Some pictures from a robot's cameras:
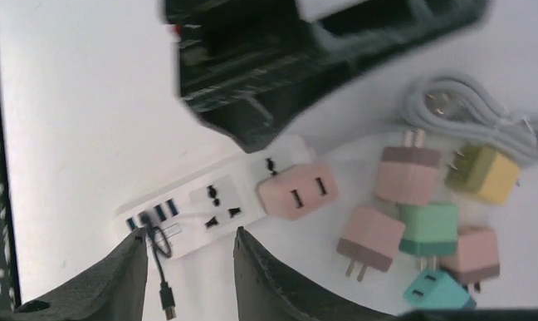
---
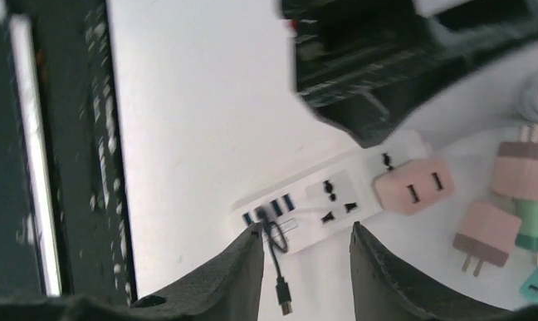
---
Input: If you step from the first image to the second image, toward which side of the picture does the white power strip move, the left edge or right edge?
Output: right edge
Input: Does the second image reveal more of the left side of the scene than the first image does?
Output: yes
